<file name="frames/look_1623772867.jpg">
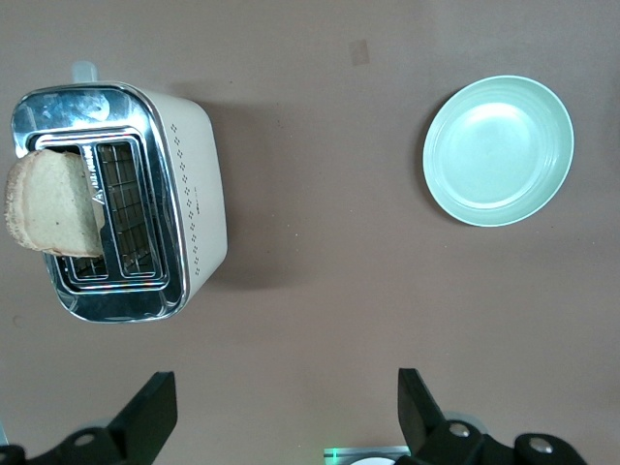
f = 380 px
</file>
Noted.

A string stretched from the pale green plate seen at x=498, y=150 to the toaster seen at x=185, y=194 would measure 418 mm.
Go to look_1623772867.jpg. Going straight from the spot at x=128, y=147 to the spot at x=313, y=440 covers 570 mm.
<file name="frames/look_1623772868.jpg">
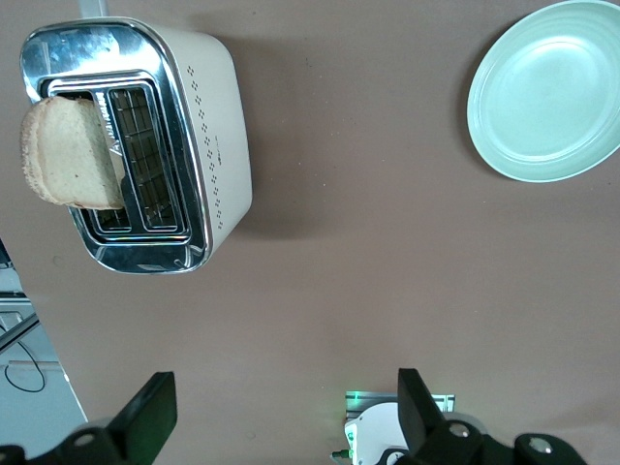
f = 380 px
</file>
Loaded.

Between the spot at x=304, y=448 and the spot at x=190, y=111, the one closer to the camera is the spot at x=190, y=111.
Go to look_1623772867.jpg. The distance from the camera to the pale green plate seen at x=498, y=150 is 519 mm.
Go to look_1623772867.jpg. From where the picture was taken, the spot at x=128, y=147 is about 379 mm away.
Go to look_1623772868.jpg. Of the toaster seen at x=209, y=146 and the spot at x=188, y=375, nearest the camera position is the toaster seen at x=209, y=146.
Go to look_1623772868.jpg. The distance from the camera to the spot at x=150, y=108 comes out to 338 mm.
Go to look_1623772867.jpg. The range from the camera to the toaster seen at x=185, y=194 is 402 mm.
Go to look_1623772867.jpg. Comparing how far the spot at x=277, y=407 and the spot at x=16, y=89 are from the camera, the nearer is the spot at x=16, y=89.
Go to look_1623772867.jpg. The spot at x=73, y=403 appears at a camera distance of 668 mm.
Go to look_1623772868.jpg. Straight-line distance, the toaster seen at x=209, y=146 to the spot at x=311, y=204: 203 mm.
